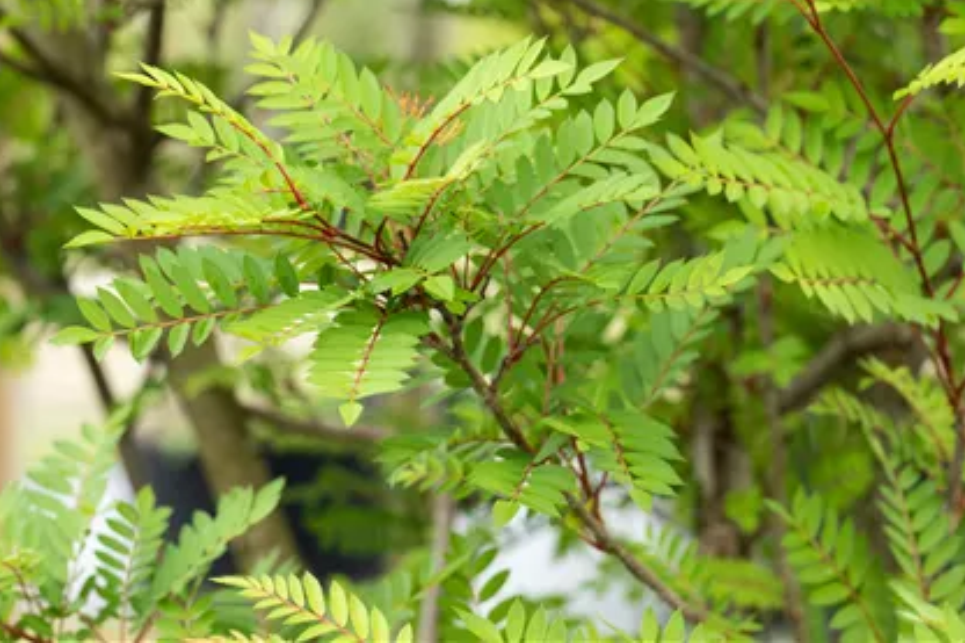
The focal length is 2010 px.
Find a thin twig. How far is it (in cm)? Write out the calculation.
Location: (571, 500)
Edges: (444, 309), (692, 620)
Apparent size = √((692 − 444)² + (620 − 309)²) = 398 px
Actual size ≈ 20.0 cm
Depth = focal length × actual size ÷ apparent size = 2010 × 20.0 ÷ 398 = 101.0 cm
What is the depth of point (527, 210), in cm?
94.6
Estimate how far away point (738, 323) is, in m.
1.394
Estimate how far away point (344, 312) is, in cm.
92.1
